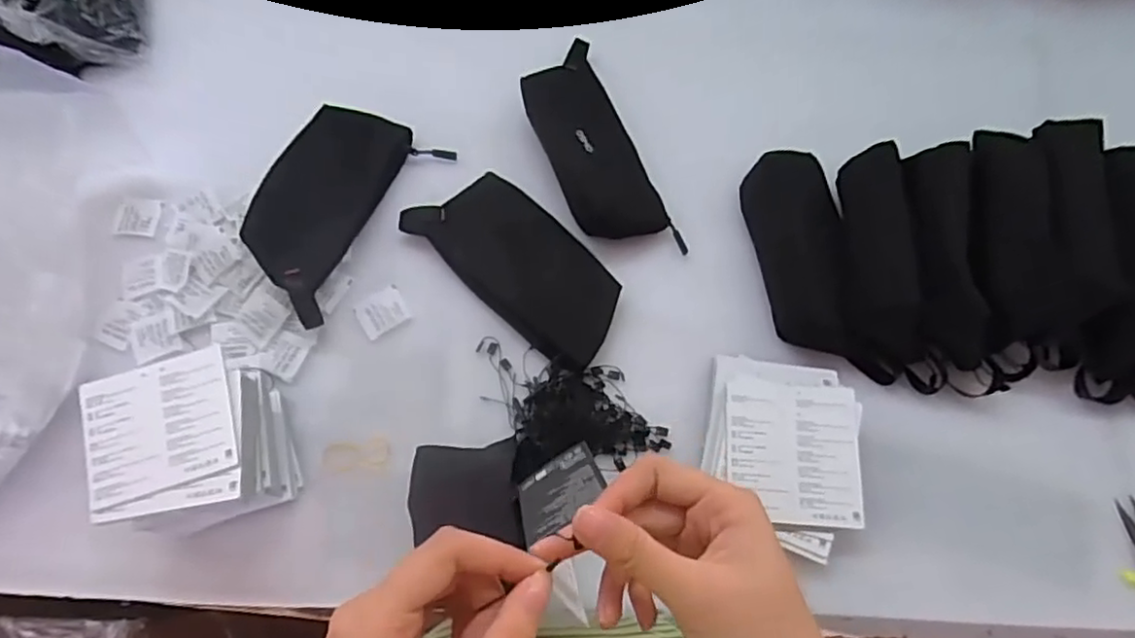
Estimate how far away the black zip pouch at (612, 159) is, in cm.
60.8
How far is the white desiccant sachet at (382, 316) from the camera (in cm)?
57.4
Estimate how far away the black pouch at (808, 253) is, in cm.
57.1
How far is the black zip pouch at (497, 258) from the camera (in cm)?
57.6
